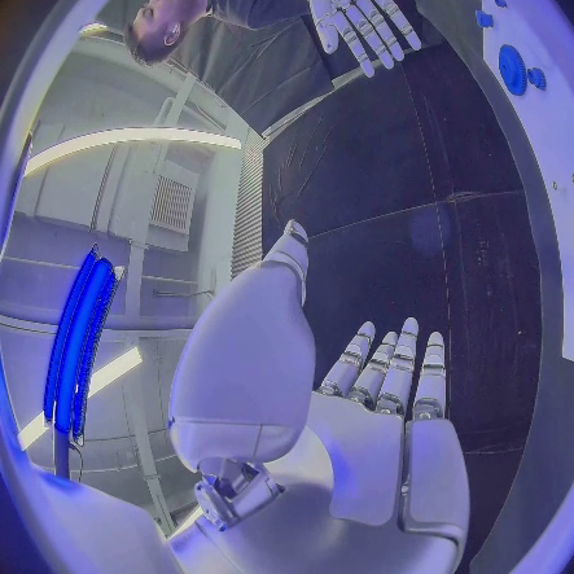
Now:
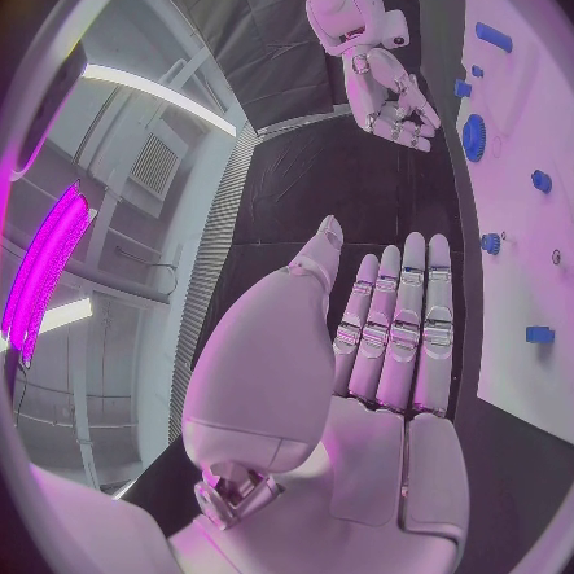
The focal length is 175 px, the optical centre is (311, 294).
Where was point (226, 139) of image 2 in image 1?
[232, 154]
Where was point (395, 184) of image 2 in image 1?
[419, 138]
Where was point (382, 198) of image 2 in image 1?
[410, 157]
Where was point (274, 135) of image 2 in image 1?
[279, 131]
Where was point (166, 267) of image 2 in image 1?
[205, 294]
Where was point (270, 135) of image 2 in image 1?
[275, 133]
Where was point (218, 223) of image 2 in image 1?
[245, 237]
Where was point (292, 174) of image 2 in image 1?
[308, 163]
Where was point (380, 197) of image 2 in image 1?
[407, 157]
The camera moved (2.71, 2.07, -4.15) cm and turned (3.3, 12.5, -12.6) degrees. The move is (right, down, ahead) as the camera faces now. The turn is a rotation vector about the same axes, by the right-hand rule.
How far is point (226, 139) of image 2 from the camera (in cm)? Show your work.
Same point in image 1: (232, 154)
Lens distortion: too large to triangulate
Depth by eye ≈ 151.6 cm
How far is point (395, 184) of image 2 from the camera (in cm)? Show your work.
Same point in image 1: (419, 138)
Lens distortion: too large to triangulate
Depth by eye ≈ 69.0 cm
